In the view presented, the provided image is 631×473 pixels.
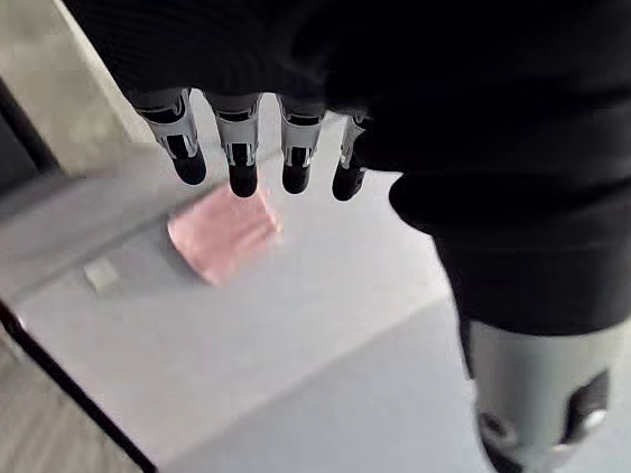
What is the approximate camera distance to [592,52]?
0.084m

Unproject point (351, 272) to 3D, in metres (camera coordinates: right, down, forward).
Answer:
(0.148, 0.155, 1.418)

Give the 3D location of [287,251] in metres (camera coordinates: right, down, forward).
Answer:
(-0.113, 0.060, 1.314)

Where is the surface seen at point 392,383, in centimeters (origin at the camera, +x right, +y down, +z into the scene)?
(30.0, 57.6, 131.0)

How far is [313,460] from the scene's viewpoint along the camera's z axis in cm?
115.9

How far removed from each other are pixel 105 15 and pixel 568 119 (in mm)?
141

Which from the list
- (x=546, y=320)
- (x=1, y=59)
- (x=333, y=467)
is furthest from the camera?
(x=333, y=467)

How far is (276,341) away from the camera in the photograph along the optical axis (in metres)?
1.382

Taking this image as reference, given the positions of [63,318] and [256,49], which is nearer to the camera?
[256,49]

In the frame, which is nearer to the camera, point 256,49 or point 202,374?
point 256,49

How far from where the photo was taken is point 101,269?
3.681 feet

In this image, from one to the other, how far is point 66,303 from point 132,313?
204 millimetres

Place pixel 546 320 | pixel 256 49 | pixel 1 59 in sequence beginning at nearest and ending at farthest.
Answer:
pixel 256 49 < pixel 546 320 < pixel 1 59

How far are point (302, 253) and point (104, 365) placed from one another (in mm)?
821

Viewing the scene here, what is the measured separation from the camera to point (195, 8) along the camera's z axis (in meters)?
0.078

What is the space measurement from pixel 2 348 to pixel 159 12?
1.451m

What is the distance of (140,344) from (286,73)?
1364 mm

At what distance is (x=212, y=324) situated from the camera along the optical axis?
1.283 m

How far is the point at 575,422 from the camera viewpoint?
0.545 feet

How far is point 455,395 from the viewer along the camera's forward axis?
1.159m

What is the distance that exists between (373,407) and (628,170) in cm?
133.1

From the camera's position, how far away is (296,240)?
1.316 meters

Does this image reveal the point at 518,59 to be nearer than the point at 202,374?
Yes
